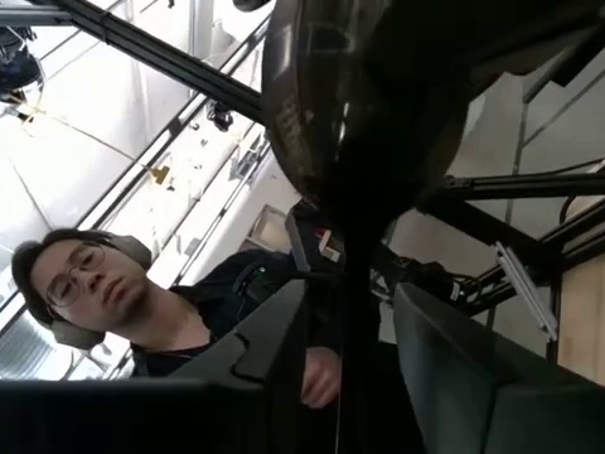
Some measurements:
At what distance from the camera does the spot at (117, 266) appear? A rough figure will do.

approx. 70 cm

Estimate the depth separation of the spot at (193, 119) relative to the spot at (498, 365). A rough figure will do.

approx. 318 cm

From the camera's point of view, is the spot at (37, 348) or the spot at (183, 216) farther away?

the spot at (183, 216)

